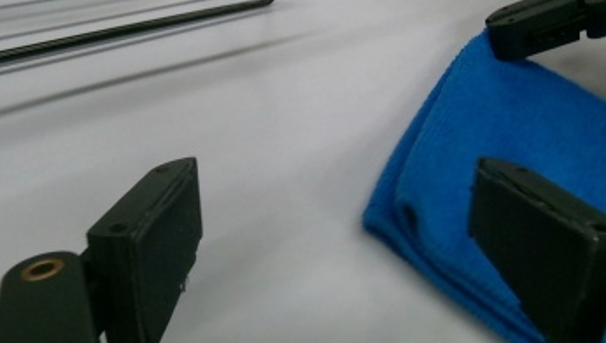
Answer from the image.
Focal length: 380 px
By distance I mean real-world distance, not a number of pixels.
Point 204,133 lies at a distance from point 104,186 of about 4 centimeters.
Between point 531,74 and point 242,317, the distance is 20 centimeters.
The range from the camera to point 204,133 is 16 centimeters.
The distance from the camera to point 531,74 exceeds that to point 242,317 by 9 centimeters.
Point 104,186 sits 14 centimeters from the camera.
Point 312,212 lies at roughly 15 centimeters from the camera.
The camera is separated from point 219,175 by 15 centimeters.
